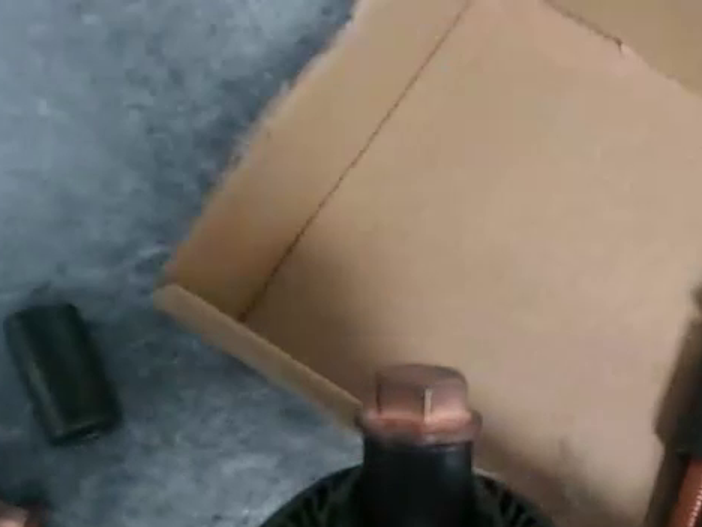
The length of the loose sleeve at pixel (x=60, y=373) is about 4 centimetres.
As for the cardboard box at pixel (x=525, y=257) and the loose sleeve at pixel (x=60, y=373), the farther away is the cardboard box.
